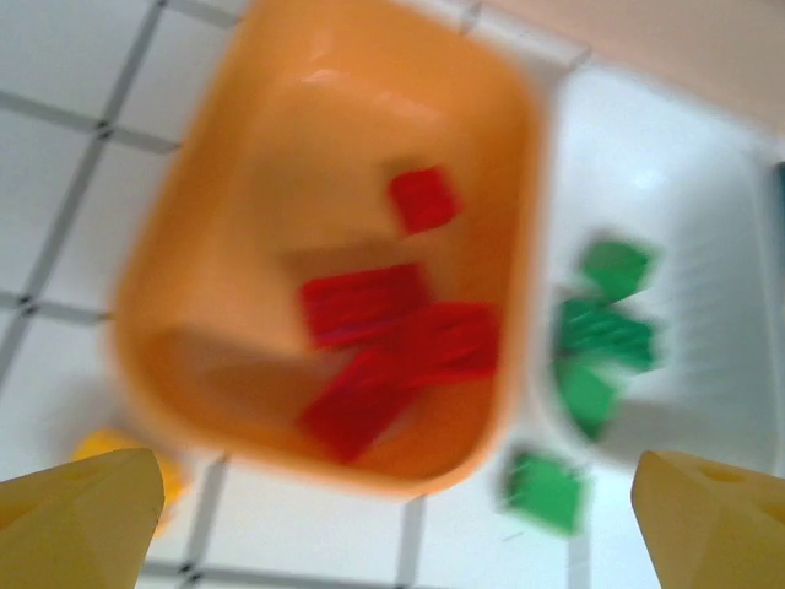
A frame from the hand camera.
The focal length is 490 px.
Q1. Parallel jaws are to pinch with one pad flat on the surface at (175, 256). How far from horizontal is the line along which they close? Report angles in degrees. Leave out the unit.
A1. 7

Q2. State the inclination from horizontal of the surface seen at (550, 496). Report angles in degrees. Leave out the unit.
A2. 1

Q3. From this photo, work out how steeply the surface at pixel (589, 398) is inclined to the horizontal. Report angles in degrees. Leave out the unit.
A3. 1

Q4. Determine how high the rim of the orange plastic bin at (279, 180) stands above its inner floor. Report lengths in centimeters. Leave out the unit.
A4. 6.3

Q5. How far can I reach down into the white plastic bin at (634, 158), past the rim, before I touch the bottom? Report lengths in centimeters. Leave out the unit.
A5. 6.3

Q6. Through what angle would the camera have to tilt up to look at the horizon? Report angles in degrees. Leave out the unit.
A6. 65

